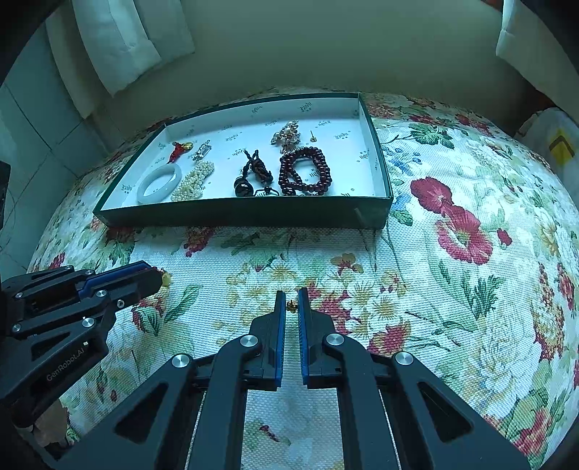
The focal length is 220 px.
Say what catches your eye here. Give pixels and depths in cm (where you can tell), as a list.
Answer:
- tray (246, 213): 16.6 cm
- floral cloth (452, 289): 12.5 cm
- small gold earring (290, 307)
- small stud (311, 135): 24.7 cm

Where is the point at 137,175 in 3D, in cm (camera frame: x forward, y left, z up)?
(26.6, 23.4, 10.1)

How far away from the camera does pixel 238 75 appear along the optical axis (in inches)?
16.41

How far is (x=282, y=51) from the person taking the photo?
0.368 meters

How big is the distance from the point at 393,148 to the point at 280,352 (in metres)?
0.239

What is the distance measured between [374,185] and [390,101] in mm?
297

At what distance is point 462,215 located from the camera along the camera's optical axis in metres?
0.157

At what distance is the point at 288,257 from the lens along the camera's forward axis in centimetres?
16.1

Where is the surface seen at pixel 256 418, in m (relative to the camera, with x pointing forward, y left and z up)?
(0.101, 0.021, -0.106)

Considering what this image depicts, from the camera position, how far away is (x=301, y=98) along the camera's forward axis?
26.2cm

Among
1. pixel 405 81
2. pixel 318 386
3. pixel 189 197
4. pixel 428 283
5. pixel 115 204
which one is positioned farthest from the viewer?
pixel 405 81

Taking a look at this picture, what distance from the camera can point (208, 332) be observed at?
0.136 meters

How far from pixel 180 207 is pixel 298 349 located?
0.462 ft

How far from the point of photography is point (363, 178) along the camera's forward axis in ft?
0.633

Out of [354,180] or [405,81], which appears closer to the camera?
[354,180]

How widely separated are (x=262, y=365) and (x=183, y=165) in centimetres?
27.6

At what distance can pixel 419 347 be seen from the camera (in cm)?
11.0

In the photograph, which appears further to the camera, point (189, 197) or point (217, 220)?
point (189, 197)
